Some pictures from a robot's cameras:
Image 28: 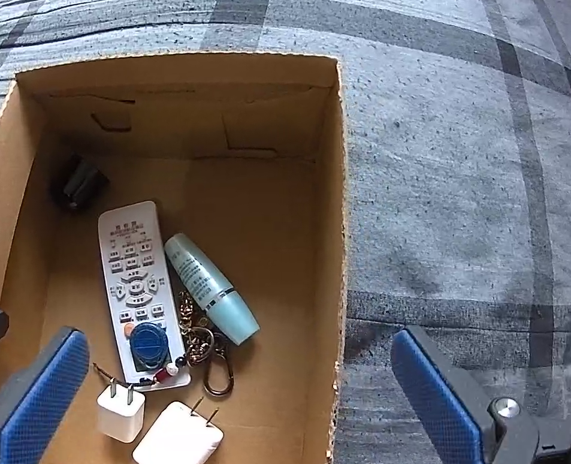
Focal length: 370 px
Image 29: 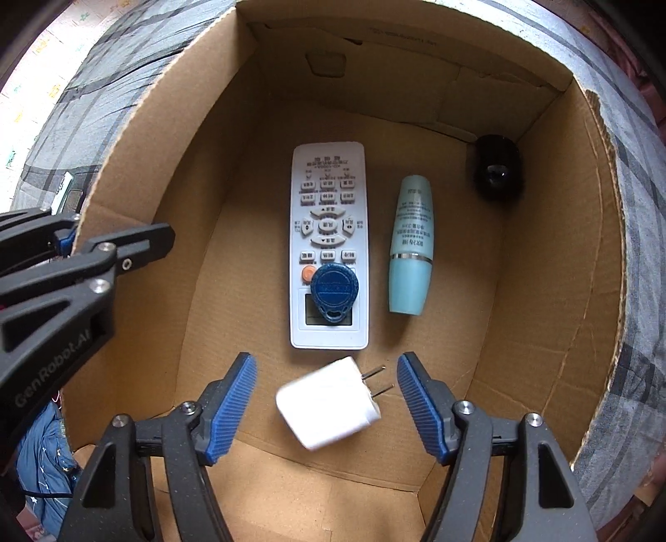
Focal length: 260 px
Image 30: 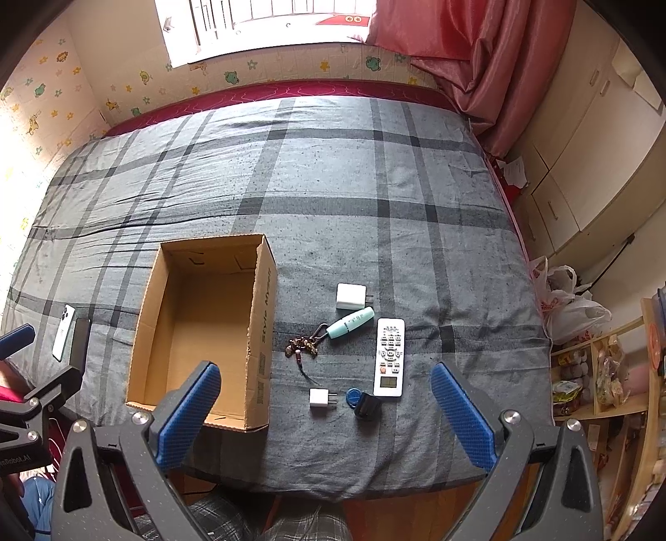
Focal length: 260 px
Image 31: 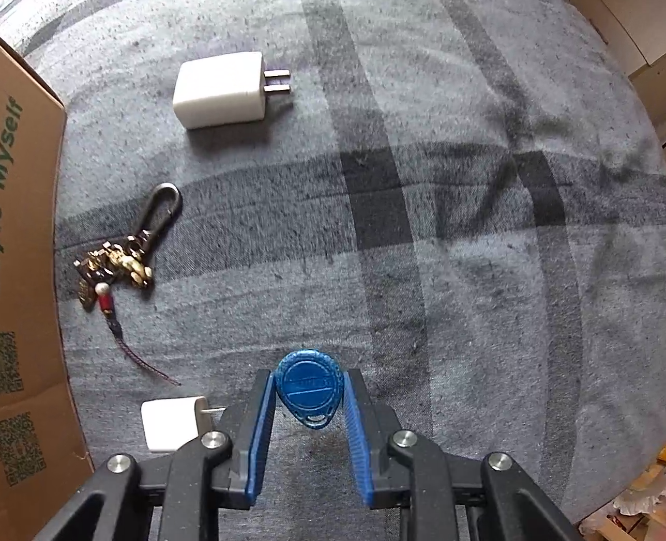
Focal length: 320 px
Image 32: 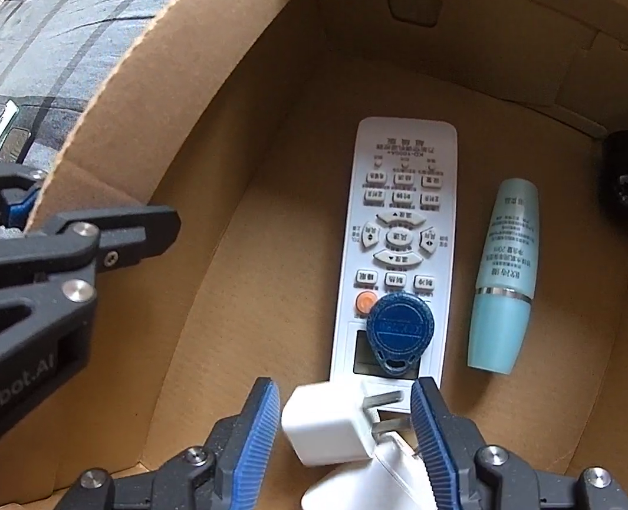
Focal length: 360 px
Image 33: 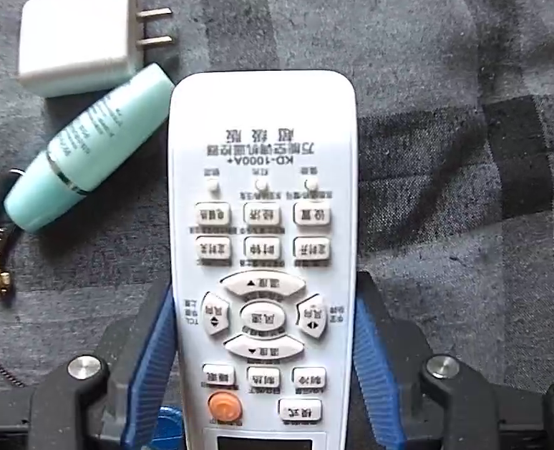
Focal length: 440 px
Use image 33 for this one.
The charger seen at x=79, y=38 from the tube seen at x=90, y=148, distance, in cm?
Approximately 4.5 centimeters

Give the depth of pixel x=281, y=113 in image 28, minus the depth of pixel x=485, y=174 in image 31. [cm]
7.4 centimeters

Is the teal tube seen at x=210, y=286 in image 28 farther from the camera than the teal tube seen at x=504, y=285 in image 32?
Yes

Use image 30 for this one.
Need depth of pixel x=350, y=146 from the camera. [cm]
Approximately 64.4 centimeters

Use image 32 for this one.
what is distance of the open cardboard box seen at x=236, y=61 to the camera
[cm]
Approximately 13.0 centimeters

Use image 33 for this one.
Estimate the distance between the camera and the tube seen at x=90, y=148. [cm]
Approximately 15.4 centimeters

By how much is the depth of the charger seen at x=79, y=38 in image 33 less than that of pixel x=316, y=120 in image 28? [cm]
9.3 centimeters

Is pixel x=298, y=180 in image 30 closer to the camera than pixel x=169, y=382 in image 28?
No

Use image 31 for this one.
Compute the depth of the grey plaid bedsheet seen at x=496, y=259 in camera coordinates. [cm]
Approximately 15.6 centimeters

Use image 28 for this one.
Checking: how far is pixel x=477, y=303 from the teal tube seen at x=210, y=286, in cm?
Approximately 20.4 centimeters

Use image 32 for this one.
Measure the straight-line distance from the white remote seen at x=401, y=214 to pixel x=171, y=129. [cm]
Approximately 9.7 centimeters

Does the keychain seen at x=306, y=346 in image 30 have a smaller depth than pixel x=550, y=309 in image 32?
No

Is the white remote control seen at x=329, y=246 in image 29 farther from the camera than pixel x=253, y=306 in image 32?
No

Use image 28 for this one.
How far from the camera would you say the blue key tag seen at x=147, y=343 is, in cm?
Approximately 22.3 centimeters

